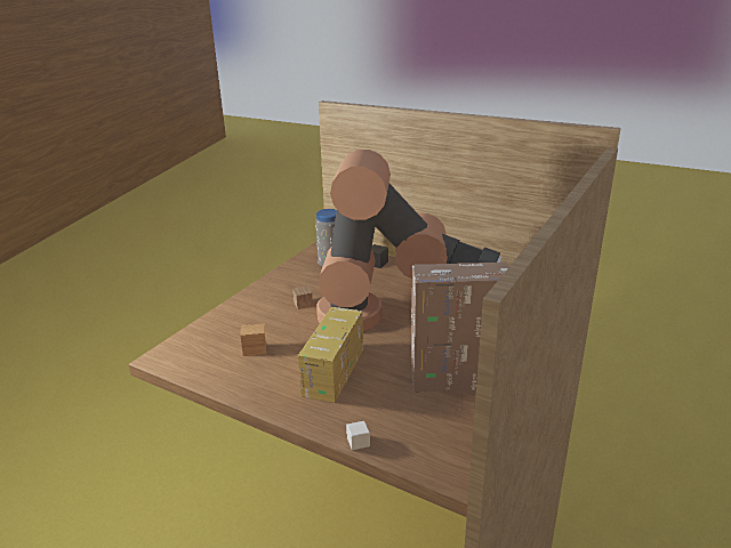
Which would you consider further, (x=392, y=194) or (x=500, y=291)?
(x=392, y=194)

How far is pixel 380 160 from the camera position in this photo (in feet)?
3.982

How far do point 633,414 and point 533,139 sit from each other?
4.667 feet

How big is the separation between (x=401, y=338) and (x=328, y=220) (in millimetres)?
384

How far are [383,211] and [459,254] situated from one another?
186mm

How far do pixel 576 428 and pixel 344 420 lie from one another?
150.5 cm

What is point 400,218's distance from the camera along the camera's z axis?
1.228 metres

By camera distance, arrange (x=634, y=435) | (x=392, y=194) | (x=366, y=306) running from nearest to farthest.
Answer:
(x=392, y=194), (x=366, y=306), (x=634, y=435)

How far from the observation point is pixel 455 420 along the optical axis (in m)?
1.047

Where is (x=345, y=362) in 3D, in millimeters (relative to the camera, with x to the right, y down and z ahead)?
(-36, 160, 1126)

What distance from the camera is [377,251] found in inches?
60.96

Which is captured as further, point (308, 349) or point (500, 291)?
point (308, 349)

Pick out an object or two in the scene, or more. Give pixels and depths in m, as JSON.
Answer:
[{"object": "box", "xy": [448, 323], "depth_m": 1.052}, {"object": "block", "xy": [358, 435], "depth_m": 0.976}]

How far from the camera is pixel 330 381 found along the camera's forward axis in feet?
3.518

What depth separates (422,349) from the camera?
1.075 m

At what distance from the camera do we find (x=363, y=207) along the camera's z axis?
1169mm

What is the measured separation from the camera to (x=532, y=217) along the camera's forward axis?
1442 mm

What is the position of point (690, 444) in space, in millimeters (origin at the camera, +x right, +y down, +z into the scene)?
(1129, 594, 2207)
